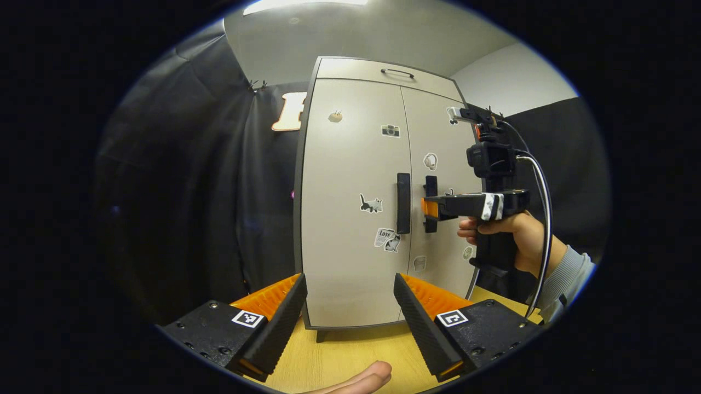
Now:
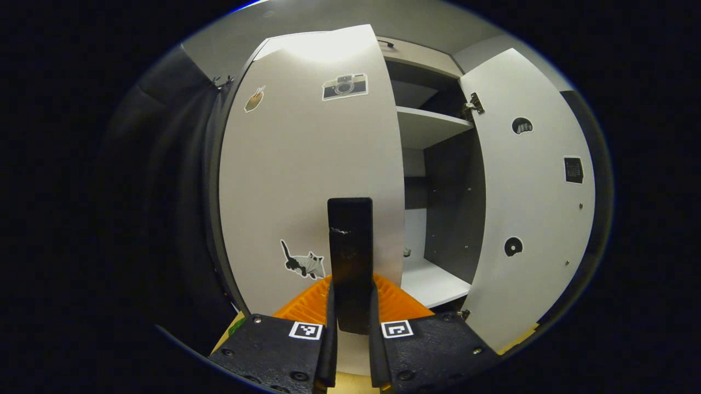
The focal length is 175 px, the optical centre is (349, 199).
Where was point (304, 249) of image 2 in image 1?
[374, 197]
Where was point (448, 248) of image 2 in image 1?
hidden
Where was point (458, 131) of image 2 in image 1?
hidden
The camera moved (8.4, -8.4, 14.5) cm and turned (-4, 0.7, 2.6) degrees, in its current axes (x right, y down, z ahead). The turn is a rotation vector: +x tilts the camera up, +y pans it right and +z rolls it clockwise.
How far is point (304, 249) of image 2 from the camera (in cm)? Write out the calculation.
Same point in image 1: (374, 197)
Lens distortion: too large to triangulate
Depth by eye ≈ 16.3 cm
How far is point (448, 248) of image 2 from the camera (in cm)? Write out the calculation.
Same point in image 1: hidden, so can't triangulate
Depth by eye ≈ 44.7 cm
